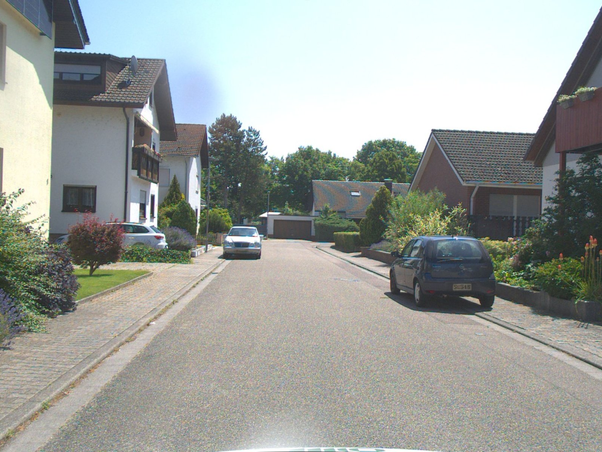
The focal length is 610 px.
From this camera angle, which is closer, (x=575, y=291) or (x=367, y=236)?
(x=575, y=291)

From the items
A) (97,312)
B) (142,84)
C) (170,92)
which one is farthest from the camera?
(170,92)

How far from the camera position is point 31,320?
829 centimetres

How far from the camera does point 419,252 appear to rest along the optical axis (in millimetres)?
12932

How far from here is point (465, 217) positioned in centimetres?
2567

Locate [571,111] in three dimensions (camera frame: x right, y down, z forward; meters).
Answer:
(6.55, -2.64, 14.64)

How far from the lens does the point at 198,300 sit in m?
12.1

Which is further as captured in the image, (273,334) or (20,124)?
(20,124)

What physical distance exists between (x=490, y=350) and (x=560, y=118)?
369 inches

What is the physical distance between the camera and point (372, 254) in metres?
33.0

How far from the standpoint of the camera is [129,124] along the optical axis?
27.6 m

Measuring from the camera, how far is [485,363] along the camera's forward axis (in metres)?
7.02

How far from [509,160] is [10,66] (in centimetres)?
2169

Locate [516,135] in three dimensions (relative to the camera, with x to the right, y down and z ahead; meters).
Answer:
(10.87, -4.38, 30.60)

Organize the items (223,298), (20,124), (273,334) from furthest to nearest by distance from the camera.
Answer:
(20,124), (223,298), (273,334)

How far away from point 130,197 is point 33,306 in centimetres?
1963

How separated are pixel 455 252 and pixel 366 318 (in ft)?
10.7

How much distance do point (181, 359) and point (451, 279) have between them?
22.3ft

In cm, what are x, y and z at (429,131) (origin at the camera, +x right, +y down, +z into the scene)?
(679, -474, 3194)

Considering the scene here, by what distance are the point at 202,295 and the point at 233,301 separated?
1.36 meters

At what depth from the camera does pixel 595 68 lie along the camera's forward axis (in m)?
16.1

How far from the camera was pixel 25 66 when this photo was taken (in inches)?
613

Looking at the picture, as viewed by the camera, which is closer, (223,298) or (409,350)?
(409,350)
